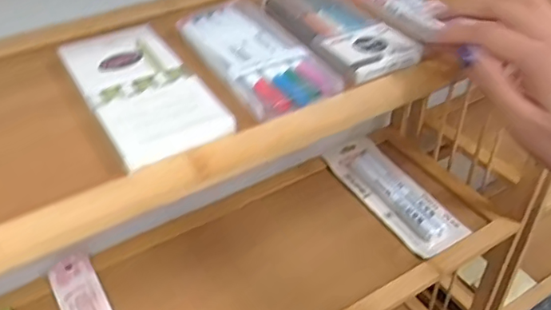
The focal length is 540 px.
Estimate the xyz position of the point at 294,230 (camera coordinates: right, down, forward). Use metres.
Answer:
(0.022, 0.087, 0.623)

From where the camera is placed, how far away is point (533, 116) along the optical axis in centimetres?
31.1

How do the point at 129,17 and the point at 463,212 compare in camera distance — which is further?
the point at 463,212

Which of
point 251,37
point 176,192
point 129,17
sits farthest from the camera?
point 129,17

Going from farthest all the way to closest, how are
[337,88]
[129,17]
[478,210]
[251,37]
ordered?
[478,210]
[129,17]
[251,37]
[337,88]

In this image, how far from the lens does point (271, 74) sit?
0.370 m

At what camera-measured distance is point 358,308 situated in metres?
0.550

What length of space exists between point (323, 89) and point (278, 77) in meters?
0.032

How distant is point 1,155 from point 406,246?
0.439 m

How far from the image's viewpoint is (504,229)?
625 millimetres

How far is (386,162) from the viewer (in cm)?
71.4

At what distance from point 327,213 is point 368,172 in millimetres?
83

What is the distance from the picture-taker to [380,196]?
26.21 inches

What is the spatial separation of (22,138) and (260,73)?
15.8cm

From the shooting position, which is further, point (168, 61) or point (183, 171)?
point (168, 61)

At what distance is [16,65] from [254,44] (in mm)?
177

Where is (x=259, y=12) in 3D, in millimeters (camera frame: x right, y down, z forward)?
(-13, -116, 440)

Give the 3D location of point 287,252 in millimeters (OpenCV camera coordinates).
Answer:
(13, 107, 595)

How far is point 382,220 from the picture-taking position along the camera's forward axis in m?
0.644

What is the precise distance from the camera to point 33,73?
390mm

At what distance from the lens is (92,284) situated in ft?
1.876

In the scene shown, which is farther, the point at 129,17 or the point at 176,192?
the point at 129,17

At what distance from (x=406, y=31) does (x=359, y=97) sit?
0.114 m
